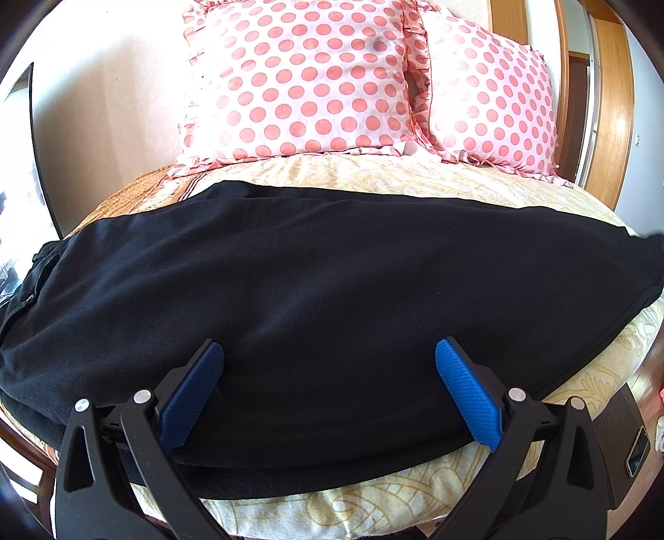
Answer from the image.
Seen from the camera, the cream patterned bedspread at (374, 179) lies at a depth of three hundred millimetres.
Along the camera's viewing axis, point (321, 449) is seventy-eight millimetres out.
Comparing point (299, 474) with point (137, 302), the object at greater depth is point (137, 302).
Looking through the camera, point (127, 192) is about three hundred fifty-six millimetres away.
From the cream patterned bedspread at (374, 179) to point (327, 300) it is two hundred twenty-five millimetres.
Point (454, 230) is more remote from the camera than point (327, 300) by forty-eight millimetres.
